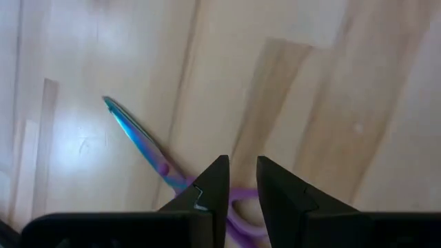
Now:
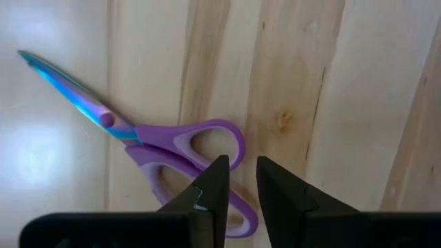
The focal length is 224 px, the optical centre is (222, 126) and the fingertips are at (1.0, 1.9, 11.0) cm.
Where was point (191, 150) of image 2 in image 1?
[234, 212]
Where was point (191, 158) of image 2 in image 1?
[233, 221]
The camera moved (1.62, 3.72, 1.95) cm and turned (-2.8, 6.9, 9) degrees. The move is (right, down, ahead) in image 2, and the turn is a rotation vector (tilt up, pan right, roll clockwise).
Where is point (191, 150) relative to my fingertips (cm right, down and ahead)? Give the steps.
In image 1: (234, 212)
Lens distortion: small
With the camera's turn undone = (234, 212) rotated by (2.8, -6.9, -9) degrees = (219, 199)
Parallax in y = 199 − 150 = 49 px
Pixels from centre = 199 − 126 = 73 px
Depth = (focal length × move down − pixels from centre × move ahead) ÷ parallax = (224 × 3.72 − 73 × 1.95) ÷ 49 = (833.28 − 142.35) ÷ 49 = 690.93 ÷ 49 = 14.1 cm
Right of the camera = (x − centre x) × depth ÷ focal length = (191 − 222) × 14.1 ÷ 224 = -2.0 cm
Down from the camera = (y − centre y) × depth ÷ focal length = (150 − 126) × 14.1 ÷ 224 = 1.5 cm
From the fingertips = (right, down, depth) − fingertips = (-2.0, 1.5, 14.1) − (1.0, 1.9, 11.0) = (-3.0, -0.4, 3.1) cm
If I closed now, would that point be between the fingertips? no
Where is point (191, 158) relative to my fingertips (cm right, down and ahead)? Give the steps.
In image 1: (233, 221)
Lens distortion: small
With the camera's turn undone = (233, 221) rotated by (2.8, -6.9, -9) degrees = (220, 207)
Parallax in y = 207 − 158 = 49 px
Pixels from centre = 207 − 126 = 81 px
Depth = (focal length × move down − pixels from centre × move ahead) ÷ parallax = (224 × 3.72 − 81 × 1.95) ÷ 49 = (833.28 − 157.95) ÷ 49 = 675.33 ÷ 49 = 13.8 cm
Right of the camera = (x − centre x) × depth ÷ focal length = (191 − 222) × 13.8 ÷ 224 = -1.9 cm
Down from the camera = (y − centre y) × depth ÷ focal length = (158 − 126) × 13.8 ÷ 224 = 2.0 cm
From the fingertips = (right, down, depth) − fingertips = (-1.9, 2.0, 13.8) − (1.0, 1.9, 11.0) = (-2.9, 0.1, 2.8) cm
If I closed now, would that point be between the fingertips? no
